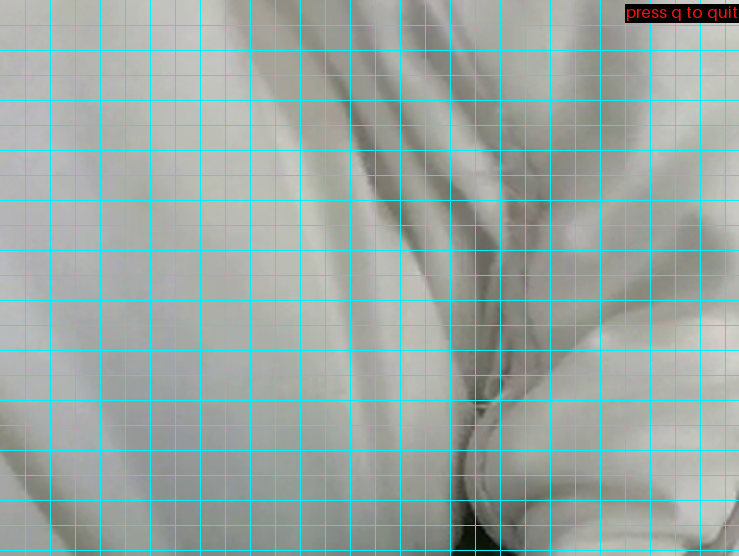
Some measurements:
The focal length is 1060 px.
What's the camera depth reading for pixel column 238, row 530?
about 5 inches
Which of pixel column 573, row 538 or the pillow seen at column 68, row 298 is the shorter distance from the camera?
pixel column 573, row 538
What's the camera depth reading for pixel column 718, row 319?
about 5 inches
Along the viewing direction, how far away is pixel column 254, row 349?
about 5 inches
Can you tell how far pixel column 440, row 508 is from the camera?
about 5 inches
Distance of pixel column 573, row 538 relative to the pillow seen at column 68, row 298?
about 3 inches
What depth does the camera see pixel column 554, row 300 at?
about 5 inches
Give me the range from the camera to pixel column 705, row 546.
about 4 inches
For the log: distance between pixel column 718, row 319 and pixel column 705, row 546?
about 1 inch
